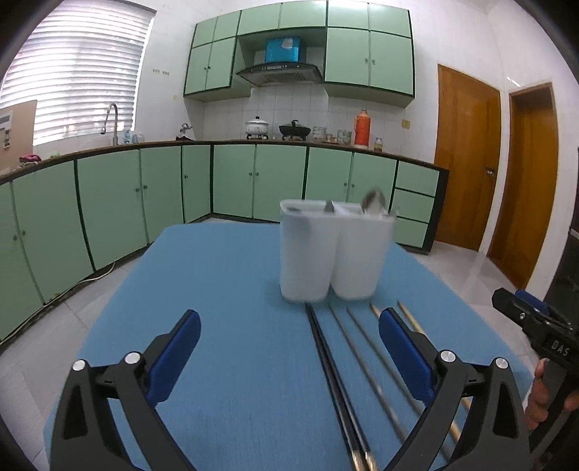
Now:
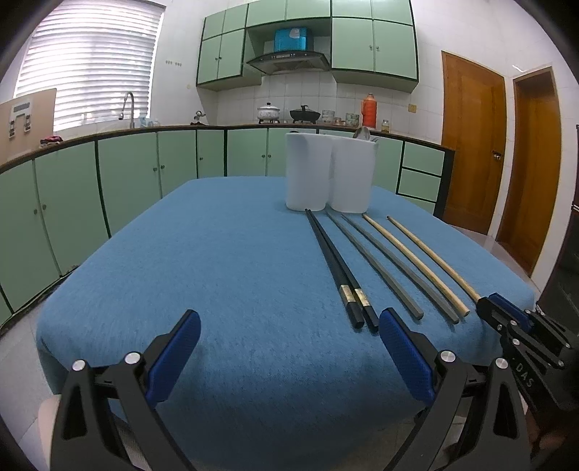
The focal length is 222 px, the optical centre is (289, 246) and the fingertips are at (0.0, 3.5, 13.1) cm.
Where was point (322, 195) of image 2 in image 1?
[325, 279]
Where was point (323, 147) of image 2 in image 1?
[328, 229]
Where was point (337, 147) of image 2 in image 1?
[345, 230]
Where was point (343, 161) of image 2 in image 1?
[351, 243]
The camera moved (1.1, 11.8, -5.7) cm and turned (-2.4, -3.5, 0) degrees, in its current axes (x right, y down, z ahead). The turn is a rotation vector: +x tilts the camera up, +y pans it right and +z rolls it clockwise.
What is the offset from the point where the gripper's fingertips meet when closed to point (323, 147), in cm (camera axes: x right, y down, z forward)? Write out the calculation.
Same point in image 1: (328, 229)
Lens distortion: too large to triangulate
Estimated depth ≈ 30.7 cm
Right of the camera ≈ 5.0 cm
Down from the camera ≈ -14.9 cm
From the fingertips = (right, down, depth) - fingertips = (5.0, -14.9, 30.7) - (0.0, 3.5, 13.1) = (5.0, -18.4, 17.6) cm
Between the fingers? no
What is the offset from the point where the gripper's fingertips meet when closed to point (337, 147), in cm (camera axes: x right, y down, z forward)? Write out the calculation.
Same point in image 1: (345, 230)
Lens distortion: too large to triangulate
Estimated depth ≈ 31.1 cm
Right of the camera ≈ 7.4 cm
Down from the camera ≈ -15.2 cm
From the fingertips = (right, down, depth) - fingertips = (7.4, -15.2, 31.1) - (0.0, 3.5, 13.1) = (7.4, -18.7, 18.0) cm
Between the fingers? no
